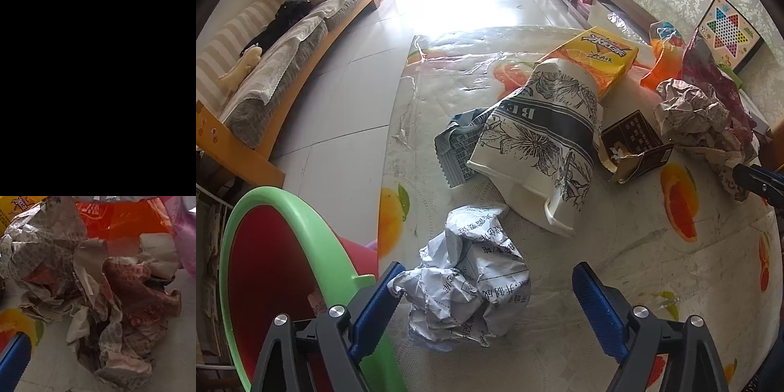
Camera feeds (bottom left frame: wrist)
Of the spot at x=162, y=315 and the spot at x=33, y=374, which sits deeper in the scene? Answer in a sentence. Answer: It would be the spot at x=33, y=374.
Are the camera and the spot at x=194, y=254 separated by more than 5 centimeters? Answer: Yes.
The spot at x=194, y=254 and the spot at x=126, y=348: distance? (in centimeters) Roughly is fine. Tell me briefly. Answer: About 6 centimeters apart.
How far off is the spot at x=109, y=389 from whoever took this picture? (in centimeters) Roughly is fine. Tell me briefly. Answer: Looks like 14 centimeters.
Depth reading at the spot at x=99, y=230? (in centimeters) Roughly is fine. Answer in a sentence. Answer: The depth is 15 centimeters.
